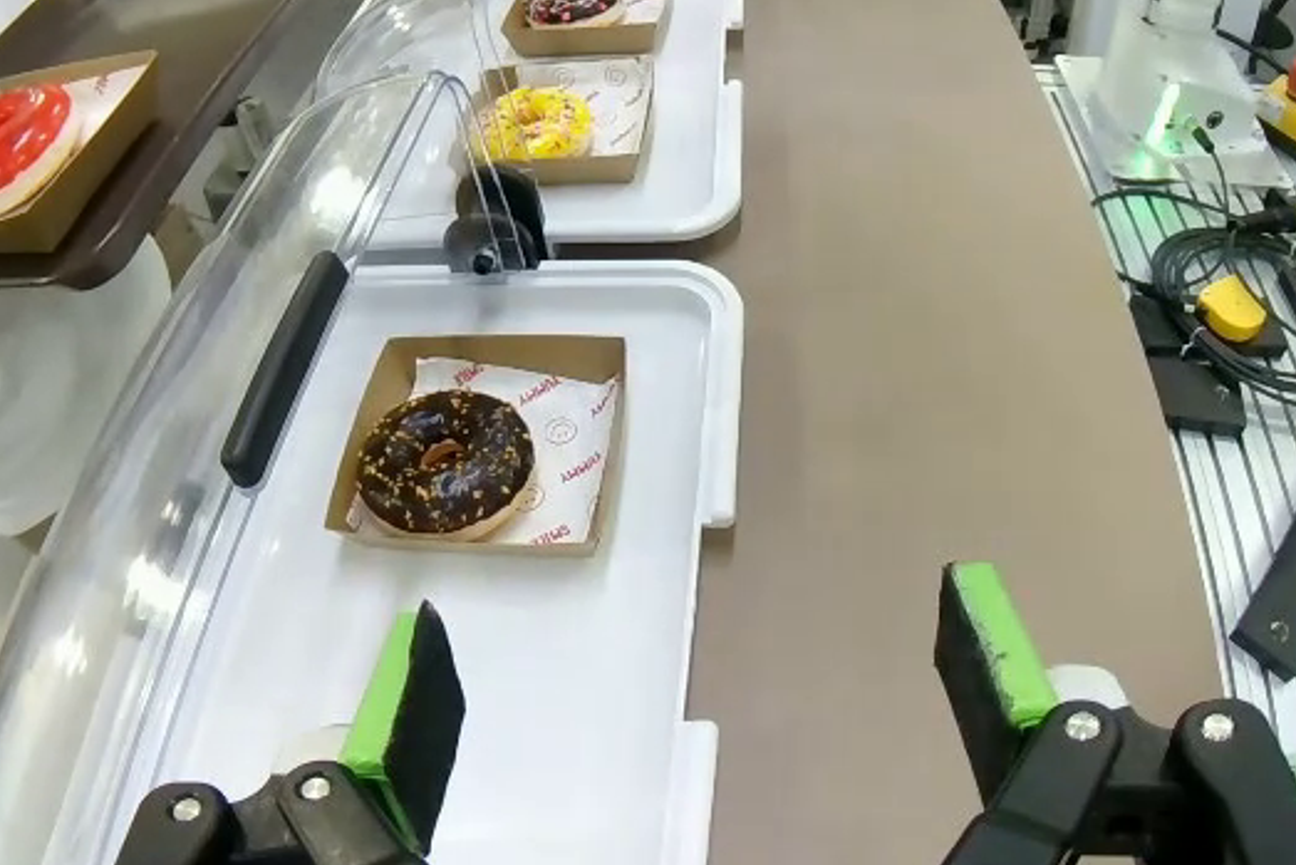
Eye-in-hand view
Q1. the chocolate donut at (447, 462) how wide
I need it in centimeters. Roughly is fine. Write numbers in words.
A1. nine centimetres

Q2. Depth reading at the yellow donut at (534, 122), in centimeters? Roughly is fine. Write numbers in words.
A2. sixty-six centimetres

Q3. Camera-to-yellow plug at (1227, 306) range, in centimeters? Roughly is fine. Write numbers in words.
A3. sixty-three centimetres

